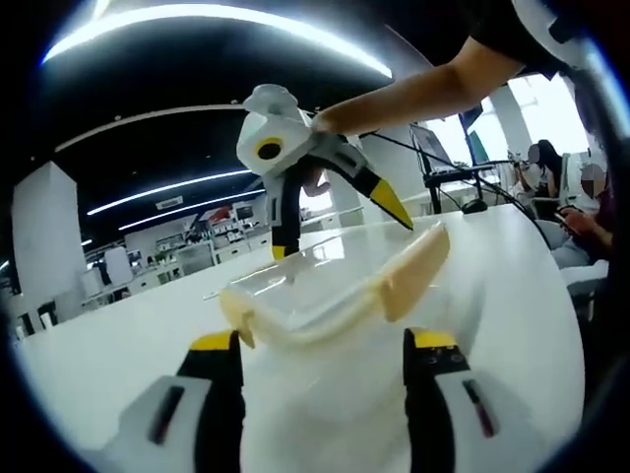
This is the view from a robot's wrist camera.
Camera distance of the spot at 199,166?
3.78 metres

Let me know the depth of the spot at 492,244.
0.25 metres

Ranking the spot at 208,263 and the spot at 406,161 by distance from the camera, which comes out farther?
the spot at 406,161

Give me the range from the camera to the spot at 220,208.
5.41 metres

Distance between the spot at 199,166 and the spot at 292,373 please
4.74 metres

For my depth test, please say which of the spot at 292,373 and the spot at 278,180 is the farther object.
the spot at 278,180

